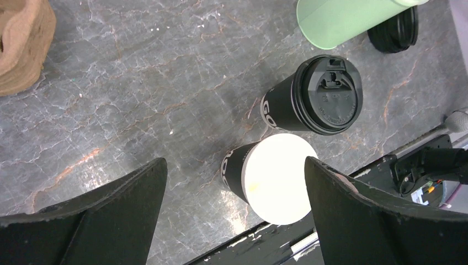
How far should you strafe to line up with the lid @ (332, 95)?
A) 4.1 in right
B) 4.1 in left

A

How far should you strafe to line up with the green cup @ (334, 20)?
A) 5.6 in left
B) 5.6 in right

B

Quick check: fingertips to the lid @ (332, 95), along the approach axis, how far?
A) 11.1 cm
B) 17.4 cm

A

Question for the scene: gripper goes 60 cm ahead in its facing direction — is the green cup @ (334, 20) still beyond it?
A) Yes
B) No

B

